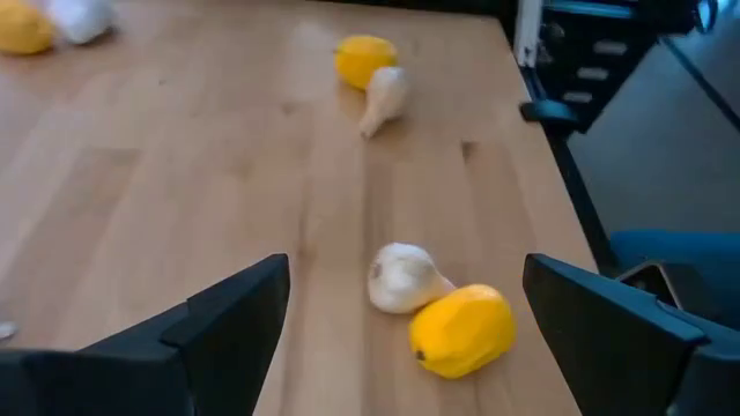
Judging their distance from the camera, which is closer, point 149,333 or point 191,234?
point 149,333

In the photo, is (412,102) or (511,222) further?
(412,102)

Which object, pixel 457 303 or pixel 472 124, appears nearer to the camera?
pixel 457 303

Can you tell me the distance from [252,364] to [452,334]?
0.14m

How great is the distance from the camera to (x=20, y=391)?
0.118 feet

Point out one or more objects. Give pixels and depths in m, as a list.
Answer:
- whitish garlic bulb (404, 277): 0.227 m

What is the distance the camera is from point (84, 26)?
1.217ft

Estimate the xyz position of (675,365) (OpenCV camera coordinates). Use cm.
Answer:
(5.0, 2.5, 6.1)

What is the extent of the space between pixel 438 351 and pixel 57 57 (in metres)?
0.46

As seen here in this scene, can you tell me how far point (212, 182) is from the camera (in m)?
0.30

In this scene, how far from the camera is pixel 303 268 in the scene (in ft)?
0.87

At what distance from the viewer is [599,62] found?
0.55m

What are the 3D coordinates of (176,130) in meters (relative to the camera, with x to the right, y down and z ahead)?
(-0.175, -0.073, 0.332)

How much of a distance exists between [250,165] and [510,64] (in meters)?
0.33

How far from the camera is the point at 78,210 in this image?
27.5cm

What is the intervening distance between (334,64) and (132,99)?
0.666ft

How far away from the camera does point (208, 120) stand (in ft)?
1.12

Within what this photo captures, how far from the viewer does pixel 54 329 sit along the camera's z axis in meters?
0.23
